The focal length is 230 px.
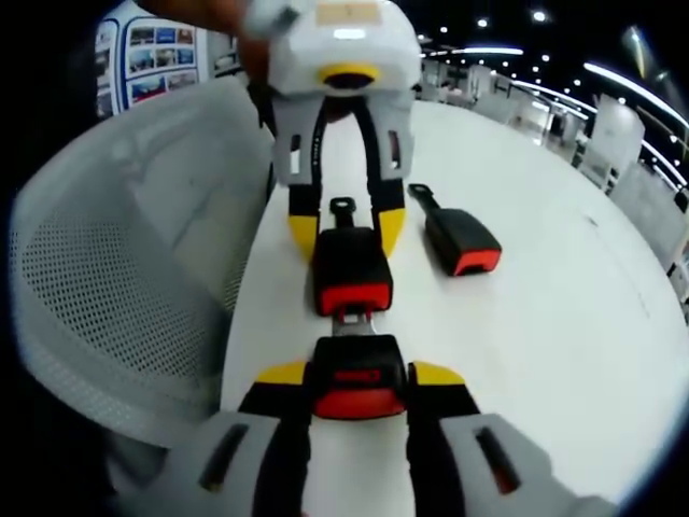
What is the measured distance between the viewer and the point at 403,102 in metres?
0.122

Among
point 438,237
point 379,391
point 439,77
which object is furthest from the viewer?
point 439,77

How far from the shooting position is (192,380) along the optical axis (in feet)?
0.361

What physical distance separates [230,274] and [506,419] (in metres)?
0.262

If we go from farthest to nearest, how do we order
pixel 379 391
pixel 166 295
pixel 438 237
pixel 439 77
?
pixel 439 77
pixel 438 237
pixel 166 295
pixel 379 391

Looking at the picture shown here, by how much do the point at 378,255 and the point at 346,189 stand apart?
15.7 cm

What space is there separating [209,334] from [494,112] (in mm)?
1869

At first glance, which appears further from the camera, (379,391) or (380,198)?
(380,198)

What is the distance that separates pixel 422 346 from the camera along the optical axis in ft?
0.461

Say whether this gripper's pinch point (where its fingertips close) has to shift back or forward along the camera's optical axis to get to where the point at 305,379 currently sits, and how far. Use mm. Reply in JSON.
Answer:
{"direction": "back", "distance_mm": 39}

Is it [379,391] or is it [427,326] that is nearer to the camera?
[379,391]

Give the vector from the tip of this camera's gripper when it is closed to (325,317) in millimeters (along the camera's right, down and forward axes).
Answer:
(-22, -24, 31)

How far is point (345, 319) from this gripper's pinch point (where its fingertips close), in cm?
3.3

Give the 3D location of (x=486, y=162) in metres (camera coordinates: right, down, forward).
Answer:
(0.297, -0.224, 0.400)

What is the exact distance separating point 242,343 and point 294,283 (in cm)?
6.3

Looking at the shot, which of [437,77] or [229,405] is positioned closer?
[229,405]

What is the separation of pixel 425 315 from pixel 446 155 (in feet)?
1.248

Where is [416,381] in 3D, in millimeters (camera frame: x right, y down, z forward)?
(28, 52, 87)

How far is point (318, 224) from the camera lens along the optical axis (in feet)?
0.544

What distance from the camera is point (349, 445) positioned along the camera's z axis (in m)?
0.098

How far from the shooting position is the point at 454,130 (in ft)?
1.975

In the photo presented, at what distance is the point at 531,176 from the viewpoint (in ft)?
1.261

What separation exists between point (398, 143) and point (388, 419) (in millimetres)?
177

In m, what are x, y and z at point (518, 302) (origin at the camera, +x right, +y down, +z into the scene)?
(0.148, 0.034, 0.160)

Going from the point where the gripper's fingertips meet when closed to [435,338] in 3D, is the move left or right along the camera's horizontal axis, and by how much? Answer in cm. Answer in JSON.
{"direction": "right", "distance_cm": 5.4}

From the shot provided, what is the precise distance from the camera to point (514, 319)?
14.9cm

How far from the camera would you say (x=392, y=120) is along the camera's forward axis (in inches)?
5.11
